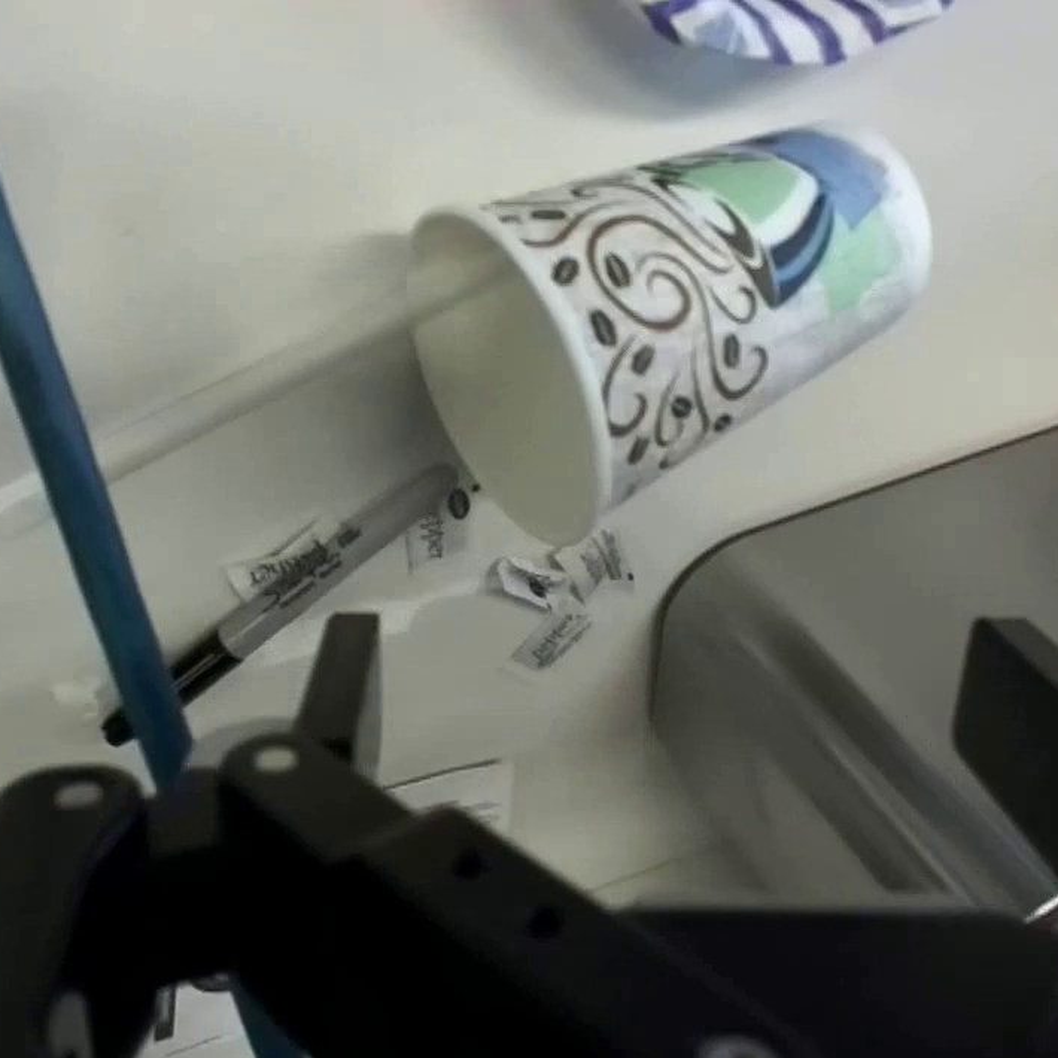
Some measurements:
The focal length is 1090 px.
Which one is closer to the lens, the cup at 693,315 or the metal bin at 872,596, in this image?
The cup

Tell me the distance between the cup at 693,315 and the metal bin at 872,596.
185 mm

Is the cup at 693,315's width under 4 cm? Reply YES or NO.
NO

